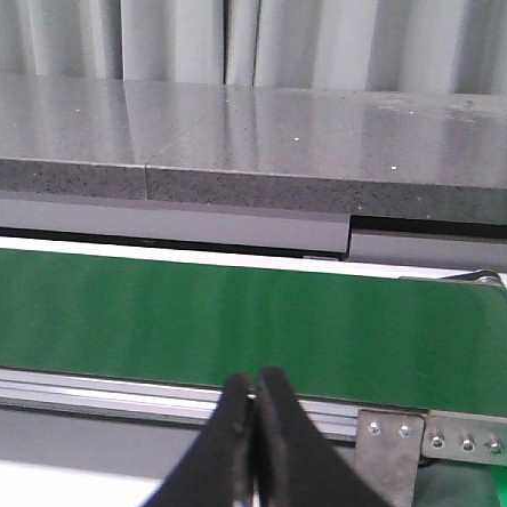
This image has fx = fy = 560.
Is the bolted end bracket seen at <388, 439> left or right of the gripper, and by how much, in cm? That's 6.9 centimetres right.
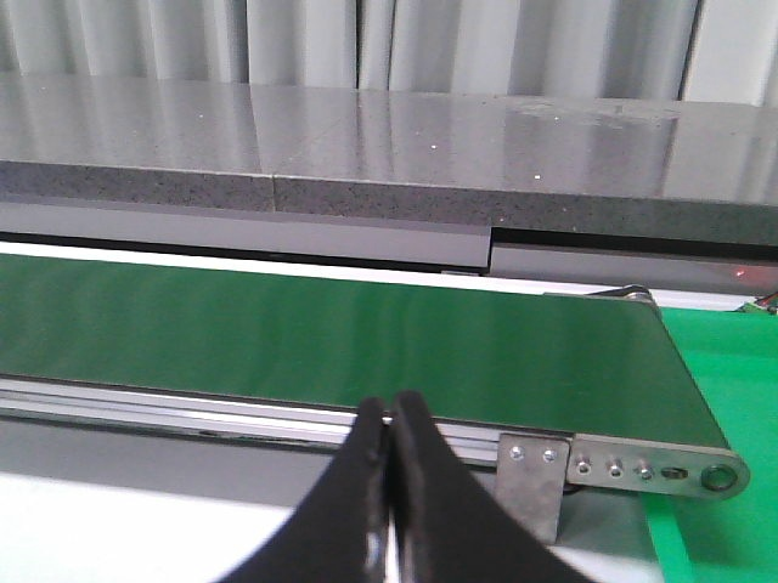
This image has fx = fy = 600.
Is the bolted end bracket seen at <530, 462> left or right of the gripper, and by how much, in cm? That's 6.8 centimetres right.
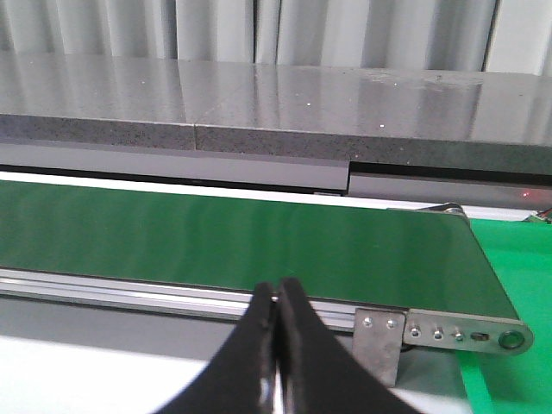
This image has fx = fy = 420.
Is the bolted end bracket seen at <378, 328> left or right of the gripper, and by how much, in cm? That's 6.9 centimetres right.
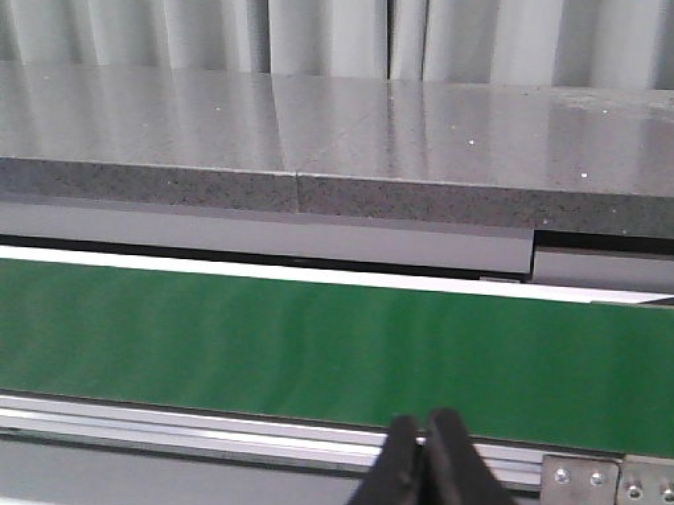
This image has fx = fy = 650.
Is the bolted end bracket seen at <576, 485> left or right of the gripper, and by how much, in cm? That's 6.8 centimetres right.
